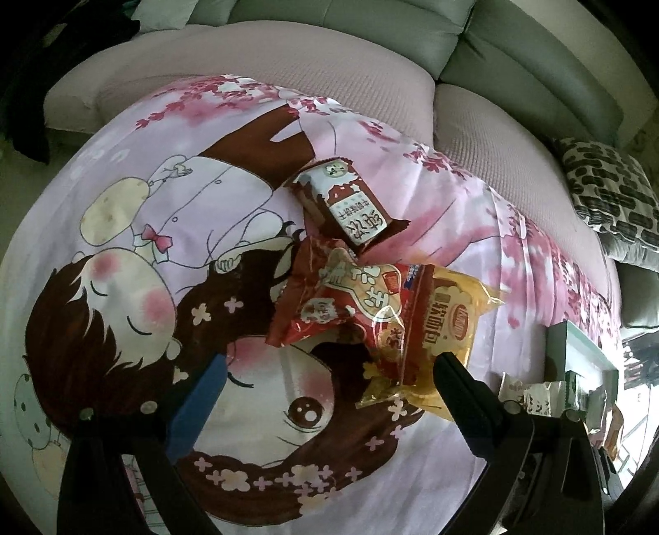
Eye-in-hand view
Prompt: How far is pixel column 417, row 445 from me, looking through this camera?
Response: about 13.3 centimetres

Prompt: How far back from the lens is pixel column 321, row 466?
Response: about 11.8 centimetres

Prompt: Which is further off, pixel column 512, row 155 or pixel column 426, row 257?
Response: pixel column 512, row 155

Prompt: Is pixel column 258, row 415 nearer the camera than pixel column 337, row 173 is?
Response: yes

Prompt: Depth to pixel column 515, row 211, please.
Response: about 26.3 centimetres

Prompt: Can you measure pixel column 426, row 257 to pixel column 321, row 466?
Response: about 16.4 centimetres

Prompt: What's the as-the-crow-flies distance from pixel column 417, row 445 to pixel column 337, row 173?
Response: about 19.0 centimetres

